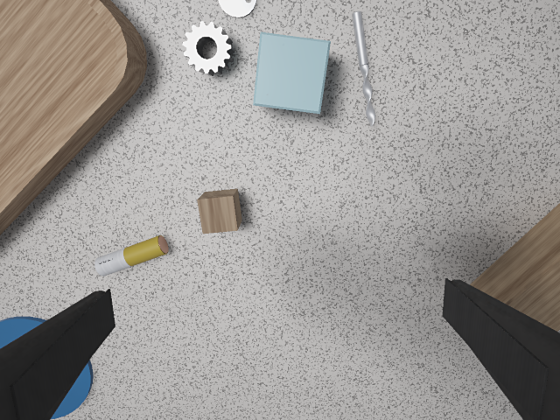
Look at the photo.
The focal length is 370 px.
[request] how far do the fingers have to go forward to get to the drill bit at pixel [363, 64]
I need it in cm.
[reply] About 13.5 cm
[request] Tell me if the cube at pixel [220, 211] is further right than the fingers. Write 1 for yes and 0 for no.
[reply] 0
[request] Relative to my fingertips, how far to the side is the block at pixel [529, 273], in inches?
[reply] Right by 6.3 in
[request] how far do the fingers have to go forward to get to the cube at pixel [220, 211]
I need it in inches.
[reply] About 4.9 in
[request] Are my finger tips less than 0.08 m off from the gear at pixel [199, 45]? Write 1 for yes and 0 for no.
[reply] 0
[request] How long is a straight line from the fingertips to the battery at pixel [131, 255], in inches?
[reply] About 6.9 in
